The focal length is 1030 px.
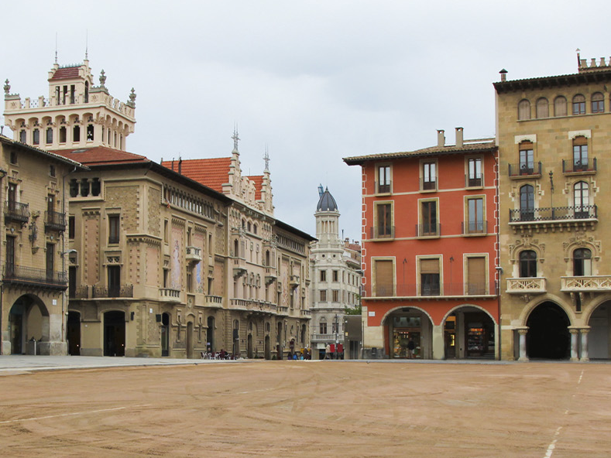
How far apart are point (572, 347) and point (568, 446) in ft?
166

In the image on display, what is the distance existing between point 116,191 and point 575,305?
1274 inches

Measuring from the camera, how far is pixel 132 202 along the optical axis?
7277 centimetres

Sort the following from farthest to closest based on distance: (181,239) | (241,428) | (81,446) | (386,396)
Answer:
(181,239), (386,396), (241,428), (81,446)

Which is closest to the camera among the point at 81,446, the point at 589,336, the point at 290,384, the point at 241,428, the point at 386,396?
the point at 81,446

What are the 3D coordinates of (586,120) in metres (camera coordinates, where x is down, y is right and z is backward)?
(-6.82, 17.57, -65.80)

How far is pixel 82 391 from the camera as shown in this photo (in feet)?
84.1

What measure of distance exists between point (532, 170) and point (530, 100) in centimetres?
457

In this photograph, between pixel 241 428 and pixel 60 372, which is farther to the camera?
pixel 60 372

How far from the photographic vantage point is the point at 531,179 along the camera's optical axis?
66.3 m

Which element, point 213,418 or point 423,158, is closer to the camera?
point 213,418

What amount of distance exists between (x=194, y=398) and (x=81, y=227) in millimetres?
52375

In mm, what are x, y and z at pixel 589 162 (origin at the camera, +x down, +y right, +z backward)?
(-4123, 17675, -65466)

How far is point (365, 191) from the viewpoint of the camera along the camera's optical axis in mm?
70229

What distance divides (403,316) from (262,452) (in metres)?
57.3

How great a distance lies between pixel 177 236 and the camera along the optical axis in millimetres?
78474

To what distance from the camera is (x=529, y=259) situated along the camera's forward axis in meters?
66.2

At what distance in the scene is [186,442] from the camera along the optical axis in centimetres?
1459

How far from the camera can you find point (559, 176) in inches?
2595

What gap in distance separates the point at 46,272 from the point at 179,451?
52.4 m

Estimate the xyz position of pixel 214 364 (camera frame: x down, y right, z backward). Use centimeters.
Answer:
(709, -479, -5336)

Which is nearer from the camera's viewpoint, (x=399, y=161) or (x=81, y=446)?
(x=81, y=446)

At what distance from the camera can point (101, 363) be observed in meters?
48.5
